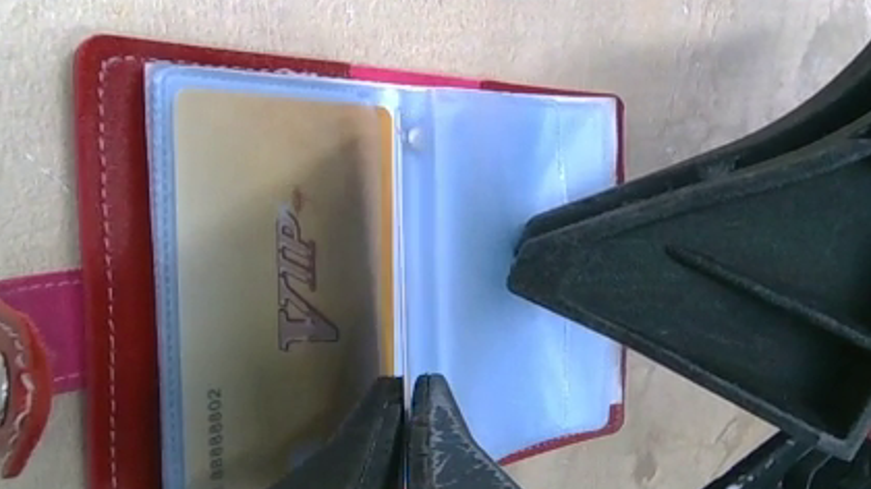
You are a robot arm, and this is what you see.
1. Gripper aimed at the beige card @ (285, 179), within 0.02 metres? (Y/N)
N.
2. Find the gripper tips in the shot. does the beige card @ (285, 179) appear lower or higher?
Higher.
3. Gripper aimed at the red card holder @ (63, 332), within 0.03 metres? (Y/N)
N.
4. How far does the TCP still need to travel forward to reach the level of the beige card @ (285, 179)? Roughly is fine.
About 4 centimetres.
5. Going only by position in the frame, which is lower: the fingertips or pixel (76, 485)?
Pixel (76, 485).
